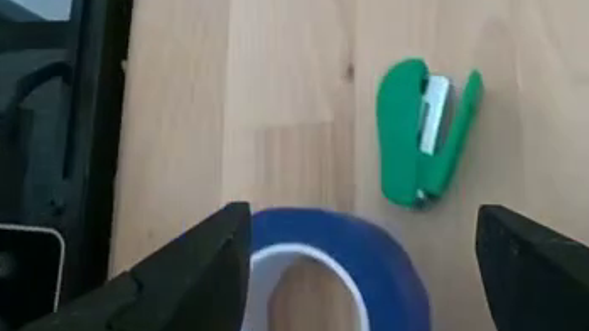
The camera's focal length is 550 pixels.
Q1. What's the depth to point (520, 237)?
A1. The camera is 87 mm from point (520, 237).

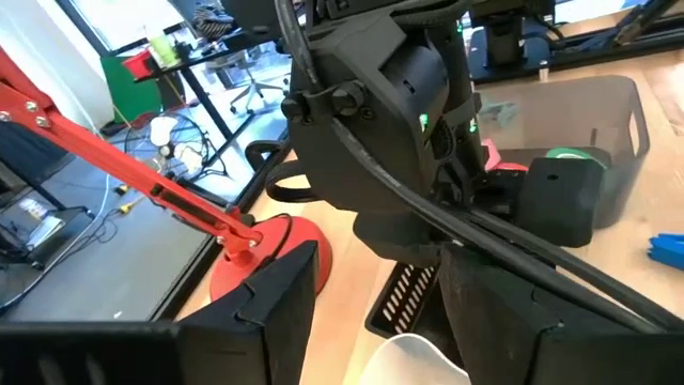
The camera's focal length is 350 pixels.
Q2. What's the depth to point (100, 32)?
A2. The camera is 4146 mm from point (100, 32).

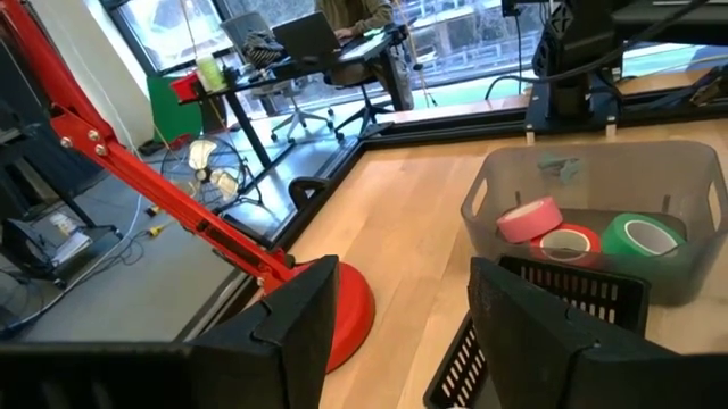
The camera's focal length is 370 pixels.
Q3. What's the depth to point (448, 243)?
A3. The camera is 449 mm from point (448, 243).

